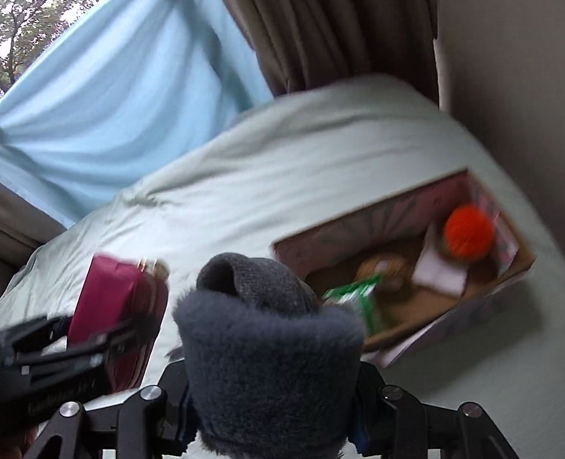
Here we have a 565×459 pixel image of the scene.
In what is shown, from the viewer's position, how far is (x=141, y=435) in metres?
0.051

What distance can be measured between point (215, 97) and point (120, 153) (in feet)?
1.475

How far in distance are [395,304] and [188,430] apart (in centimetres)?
37.3

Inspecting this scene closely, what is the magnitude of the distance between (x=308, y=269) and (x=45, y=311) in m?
0.952

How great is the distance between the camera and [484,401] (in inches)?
9.83

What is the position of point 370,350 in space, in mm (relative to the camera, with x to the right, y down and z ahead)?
(98, 129, 278)

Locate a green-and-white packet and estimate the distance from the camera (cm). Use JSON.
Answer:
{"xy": [358, 300], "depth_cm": 33.8}

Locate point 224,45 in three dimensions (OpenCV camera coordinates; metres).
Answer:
(-0.188, -0.650, 0.822)

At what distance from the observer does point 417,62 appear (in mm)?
770

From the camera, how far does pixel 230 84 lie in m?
0.938

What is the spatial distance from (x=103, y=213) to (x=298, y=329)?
40.09 inches

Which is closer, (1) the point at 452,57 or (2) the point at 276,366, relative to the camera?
(2) the point at 276,366

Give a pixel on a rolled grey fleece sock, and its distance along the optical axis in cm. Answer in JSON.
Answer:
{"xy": [268, 367], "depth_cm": 6.7}

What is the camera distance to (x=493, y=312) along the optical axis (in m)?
0.314

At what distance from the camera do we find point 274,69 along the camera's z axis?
28.34 inches

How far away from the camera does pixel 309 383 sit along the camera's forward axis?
0.067m

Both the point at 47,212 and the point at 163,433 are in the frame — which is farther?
the point at 47,212

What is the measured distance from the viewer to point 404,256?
1.359ft

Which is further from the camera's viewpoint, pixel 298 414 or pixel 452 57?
pixel 452 57
